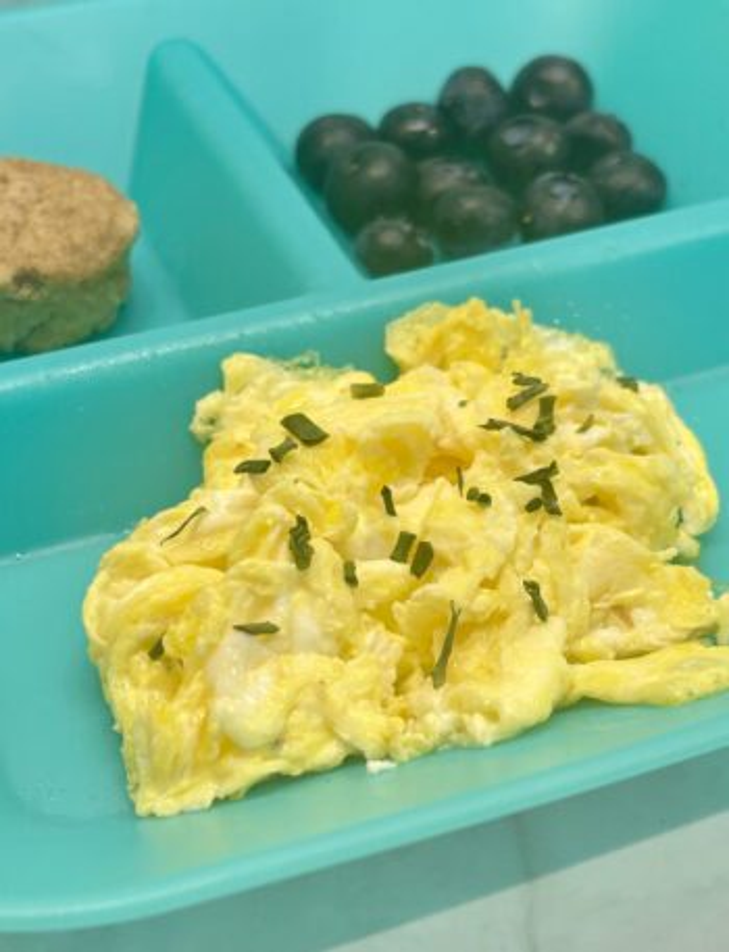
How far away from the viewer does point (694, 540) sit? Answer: 0.35 metres
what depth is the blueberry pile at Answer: 0.42 metres
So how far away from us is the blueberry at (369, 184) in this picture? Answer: 0.41 metres
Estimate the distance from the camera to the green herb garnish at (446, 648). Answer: 0.31 metres
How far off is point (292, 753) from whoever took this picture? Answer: 0.31 metres
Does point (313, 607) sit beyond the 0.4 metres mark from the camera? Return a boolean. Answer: False
